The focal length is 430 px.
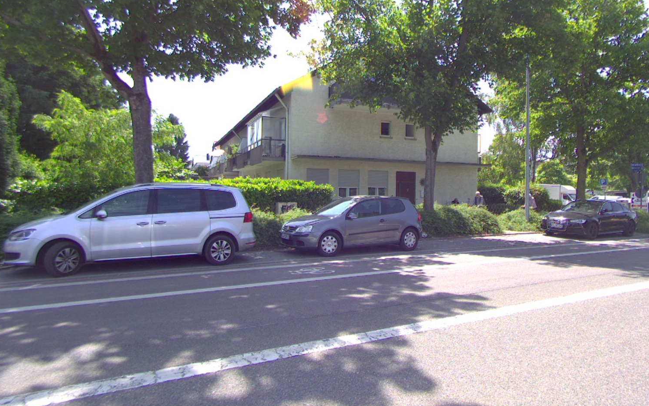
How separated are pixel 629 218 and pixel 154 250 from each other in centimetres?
1868

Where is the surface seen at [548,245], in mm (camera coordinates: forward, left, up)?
(12738, -6739, -1219)

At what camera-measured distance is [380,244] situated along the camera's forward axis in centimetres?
1251

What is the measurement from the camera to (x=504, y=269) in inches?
322

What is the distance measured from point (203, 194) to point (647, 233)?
17.6 metres

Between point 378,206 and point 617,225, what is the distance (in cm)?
1225

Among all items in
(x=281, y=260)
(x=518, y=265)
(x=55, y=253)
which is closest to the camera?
(x=55, y=253)

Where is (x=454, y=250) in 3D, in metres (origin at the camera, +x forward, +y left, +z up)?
(11.31, -3.45, -1.21)

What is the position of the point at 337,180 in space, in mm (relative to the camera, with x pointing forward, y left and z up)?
(23235, -709, 1188)

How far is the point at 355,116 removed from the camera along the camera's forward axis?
23.4 metres

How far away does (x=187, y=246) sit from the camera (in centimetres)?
900

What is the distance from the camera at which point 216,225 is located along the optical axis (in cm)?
924

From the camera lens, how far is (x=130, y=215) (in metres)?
8.47

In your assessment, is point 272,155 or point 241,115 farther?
point 241,115

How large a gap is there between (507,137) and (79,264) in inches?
1104

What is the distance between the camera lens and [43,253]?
25.7 ft

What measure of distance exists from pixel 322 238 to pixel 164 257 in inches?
145

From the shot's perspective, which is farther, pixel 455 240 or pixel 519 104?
pixel 519 104

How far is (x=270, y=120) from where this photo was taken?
26077 millimetres

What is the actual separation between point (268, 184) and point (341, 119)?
7839 millimetres

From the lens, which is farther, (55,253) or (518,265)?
(518,265)

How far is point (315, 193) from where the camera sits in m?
17.7

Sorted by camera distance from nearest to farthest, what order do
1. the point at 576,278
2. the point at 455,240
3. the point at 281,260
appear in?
1. the point at 576,278
2. the point at 281,260
3. the point at 455,240
